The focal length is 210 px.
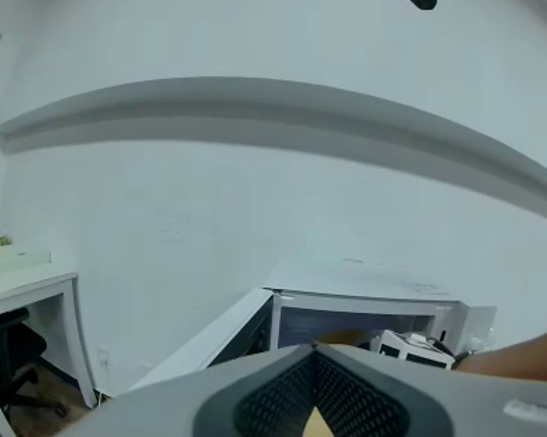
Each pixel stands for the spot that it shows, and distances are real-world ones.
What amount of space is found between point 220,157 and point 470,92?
912 millimetres

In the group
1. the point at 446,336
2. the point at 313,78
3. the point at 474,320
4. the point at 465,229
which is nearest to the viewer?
the point at 474,320

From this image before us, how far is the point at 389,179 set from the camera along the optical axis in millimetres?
677

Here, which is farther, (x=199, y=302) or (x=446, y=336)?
(x=199, y=302)

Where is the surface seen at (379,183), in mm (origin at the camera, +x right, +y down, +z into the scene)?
(364, -128, 681)

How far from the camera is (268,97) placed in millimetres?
690

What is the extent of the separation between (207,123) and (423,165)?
0.807m

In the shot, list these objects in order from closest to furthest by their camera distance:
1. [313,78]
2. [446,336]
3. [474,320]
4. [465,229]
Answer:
[474,320] < [446,336] < [313,78] < [465,229]

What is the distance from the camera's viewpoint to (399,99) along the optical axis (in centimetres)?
53.5

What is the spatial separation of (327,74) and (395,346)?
26.92 inches

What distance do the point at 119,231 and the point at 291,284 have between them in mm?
798

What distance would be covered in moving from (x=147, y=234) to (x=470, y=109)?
1.237 metres

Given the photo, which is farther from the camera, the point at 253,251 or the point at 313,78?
the point at 253,251

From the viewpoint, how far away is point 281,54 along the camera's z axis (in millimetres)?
580

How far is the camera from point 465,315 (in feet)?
0.823

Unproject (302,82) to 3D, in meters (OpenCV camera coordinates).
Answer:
(0.073, -0.398, 0.573)

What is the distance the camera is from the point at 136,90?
698 millimetres

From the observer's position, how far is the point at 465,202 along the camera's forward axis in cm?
63.7

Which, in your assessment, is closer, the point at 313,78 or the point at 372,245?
the point at 313,78

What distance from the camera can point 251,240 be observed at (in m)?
0.723

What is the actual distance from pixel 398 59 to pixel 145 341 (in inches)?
54.83

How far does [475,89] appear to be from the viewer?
1.652ft

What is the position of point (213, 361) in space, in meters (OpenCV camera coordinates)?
(-0.049, 0.107, 0.141)
